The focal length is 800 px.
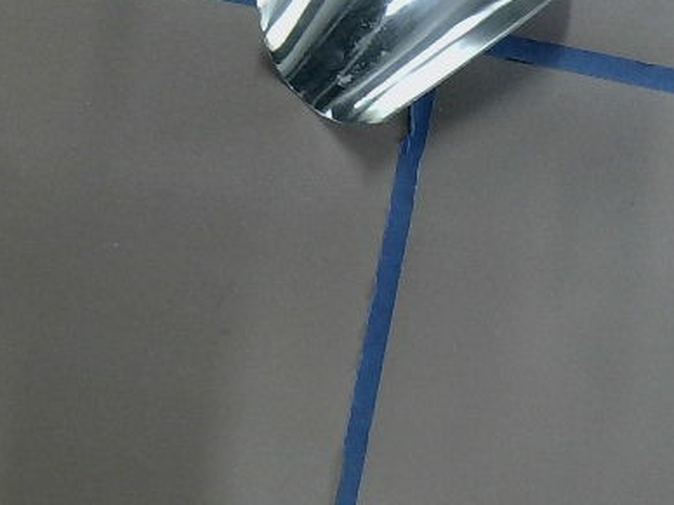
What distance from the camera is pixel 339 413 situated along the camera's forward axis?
1.114 feet

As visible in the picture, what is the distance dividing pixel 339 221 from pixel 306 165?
2.7 centimetres

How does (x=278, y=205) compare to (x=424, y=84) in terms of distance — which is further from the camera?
(x=278, y=205)

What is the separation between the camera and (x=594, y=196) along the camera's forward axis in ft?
1.109

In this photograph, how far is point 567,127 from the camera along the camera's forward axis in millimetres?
338

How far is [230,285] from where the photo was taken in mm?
340

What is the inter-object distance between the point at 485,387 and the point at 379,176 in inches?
3.98

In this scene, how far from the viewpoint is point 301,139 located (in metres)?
0.339

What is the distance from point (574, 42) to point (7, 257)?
25.2 cm

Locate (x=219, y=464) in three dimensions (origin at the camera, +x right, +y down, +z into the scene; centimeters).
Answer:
(-5.0, 9.0, 34.0)

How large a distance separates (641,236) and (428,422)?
121 mm

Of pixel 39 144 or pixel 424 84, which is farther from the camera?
pixel 39 144

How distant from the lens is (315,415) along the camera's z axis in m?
0.340

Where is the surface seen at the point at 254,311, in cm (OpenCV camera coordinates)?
(-3.5, 2.5, 34.0)

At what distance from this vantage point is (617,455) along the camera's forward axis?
338mm

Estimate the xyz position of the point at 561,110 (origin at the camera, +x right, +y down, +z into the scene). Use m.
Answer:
(0.095, -0.060, 0.338)

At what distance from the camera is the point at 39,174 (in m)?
0.340

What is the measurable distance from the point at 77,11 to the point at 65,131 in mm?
48

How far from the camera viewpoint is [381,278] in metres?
0.339

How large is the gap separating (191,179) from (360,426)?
0.125 meters
